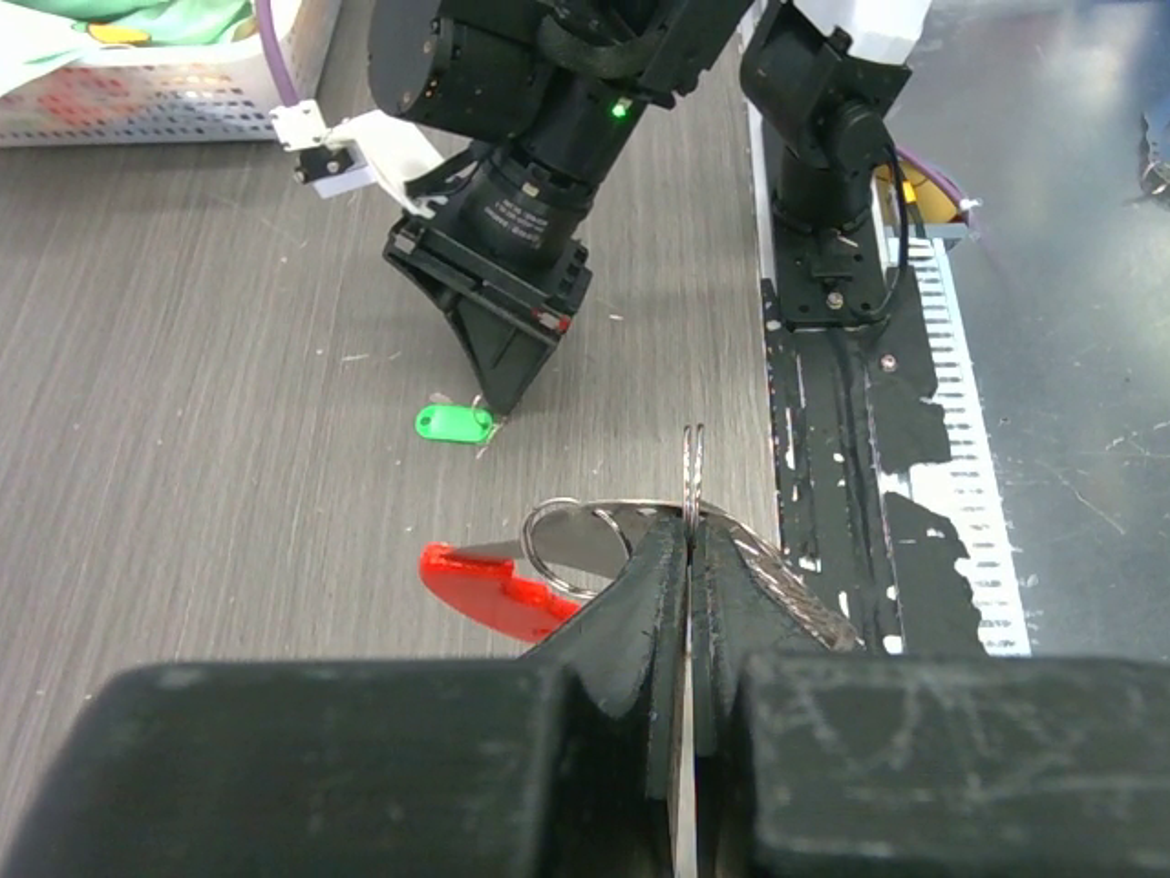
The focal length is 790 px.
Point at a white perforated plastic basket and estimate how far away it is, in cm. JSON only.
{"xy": [141, 96], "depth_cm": 53.4}
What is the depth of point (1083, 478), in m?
0.462
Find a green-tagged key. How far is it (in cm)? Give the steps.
Location: (448, 421)
Endpoints: (417, 420), (492, 427)
Size in the image = sqrt((492 - 417)**2 + (427 - 420)**2) = 75 px
True size ~ 4.8 cm
Distance from the camera = focal length * true size / size in the image = 790 * 4.8 / 75 = 50.6 cm
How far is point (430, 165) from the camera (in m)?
0.400
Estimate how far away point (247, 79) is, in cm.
52.4
